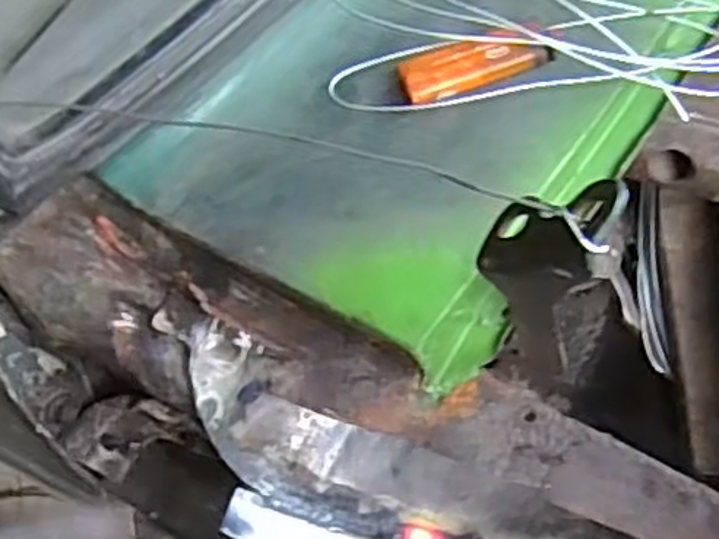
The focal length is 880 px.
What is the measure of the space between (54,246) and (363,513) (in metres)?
0.220

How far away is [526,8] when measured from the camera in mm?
444

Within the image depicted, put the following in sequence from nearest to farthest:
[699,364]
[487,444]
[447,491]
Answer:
[487,444] < [699,364] < [447,491]

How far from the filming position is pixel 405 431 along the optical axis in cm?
39.9

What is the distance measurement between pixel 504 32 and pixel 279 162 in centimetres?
12.2

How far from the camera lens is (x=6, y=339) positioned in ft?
1.535

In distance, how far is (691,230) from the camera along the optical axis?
0.479m

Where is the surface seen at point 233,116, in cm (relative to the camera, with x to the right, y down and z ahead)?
(-5.7, -7.0, 42.4)

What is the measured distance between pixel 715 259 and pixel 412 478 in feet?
0.690

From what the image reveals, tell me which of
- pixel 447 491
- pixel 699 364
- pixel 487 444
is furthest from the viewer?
pixel 447 491

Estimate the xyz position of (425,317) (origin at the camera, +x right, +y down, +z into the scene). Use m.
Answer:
(0.029, 0.021, 0.385)

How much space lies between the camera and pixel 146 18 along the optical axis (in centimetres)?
42.7

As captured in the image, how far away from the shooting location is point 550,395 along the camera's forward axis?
0.510 metres

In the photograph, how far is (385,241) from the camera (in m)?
0.401

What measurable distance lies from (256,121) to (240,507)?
218 millimetres

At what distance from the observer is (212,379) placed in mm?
454

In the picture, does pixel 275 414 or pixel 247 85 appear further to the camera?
pixel 275 414

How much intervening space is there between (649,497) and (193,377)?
0.736 feet

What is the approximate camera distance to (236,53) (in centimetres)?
42.8

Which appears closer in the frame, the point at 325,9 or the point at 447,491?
the point at 325,9

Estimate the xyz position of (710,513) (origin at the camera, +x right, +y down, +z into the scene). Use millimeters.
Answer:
(153, 106, 367)

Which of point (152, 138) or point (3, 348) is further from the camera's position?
point (3, 348)

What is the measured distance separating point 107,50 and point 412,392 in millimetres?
210
